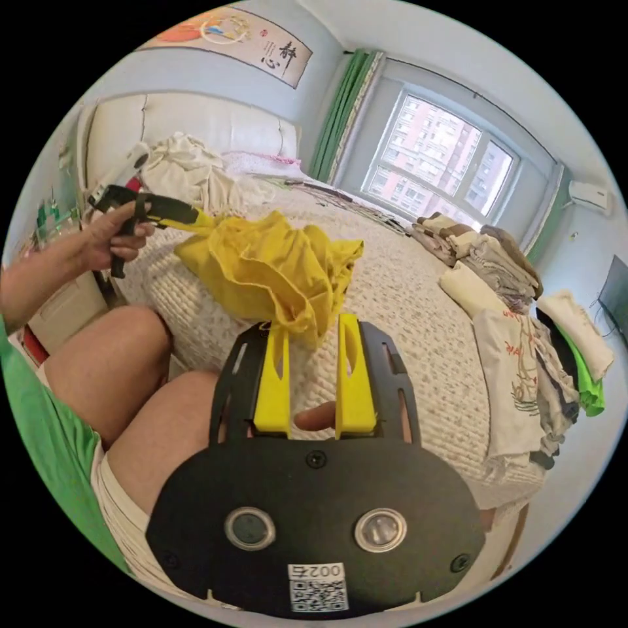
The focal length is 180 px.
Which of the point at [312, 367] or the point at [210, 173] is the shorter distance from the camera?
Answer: point at [312, 367]
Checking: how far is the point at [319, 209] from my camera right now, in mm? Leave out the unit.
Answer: 813
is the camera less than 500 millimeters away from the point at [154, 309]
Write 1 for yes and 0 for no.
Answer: 1
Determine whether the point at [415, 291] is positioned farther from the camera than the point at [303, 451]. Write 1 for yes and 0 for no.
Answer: 1
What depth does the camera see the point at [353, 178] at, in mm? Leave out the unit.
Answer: 2153
